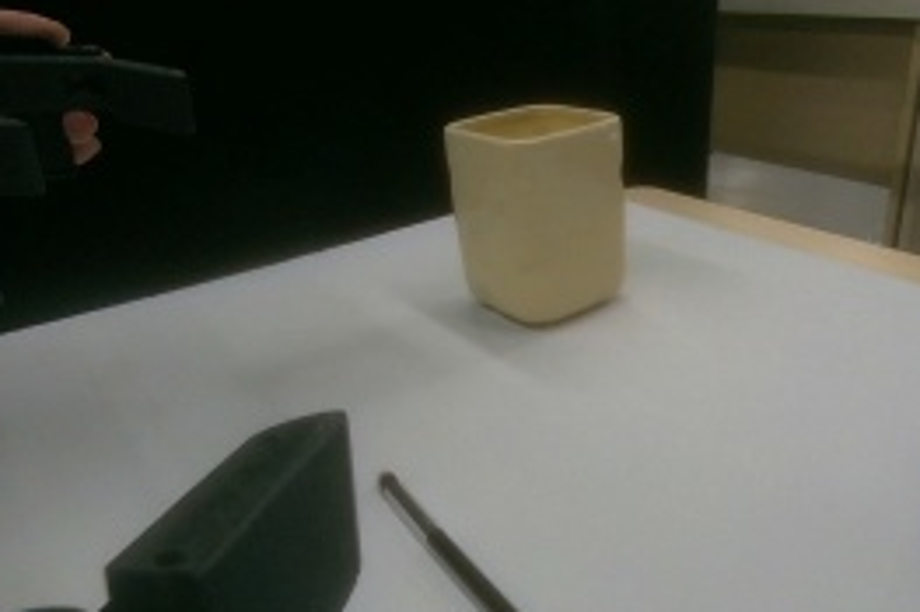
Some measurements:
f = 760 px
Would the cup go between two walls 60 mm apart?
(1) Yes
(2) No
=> (2)
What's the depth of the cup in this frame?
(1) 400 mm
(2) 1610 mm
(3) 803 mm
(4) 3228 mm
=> (1)
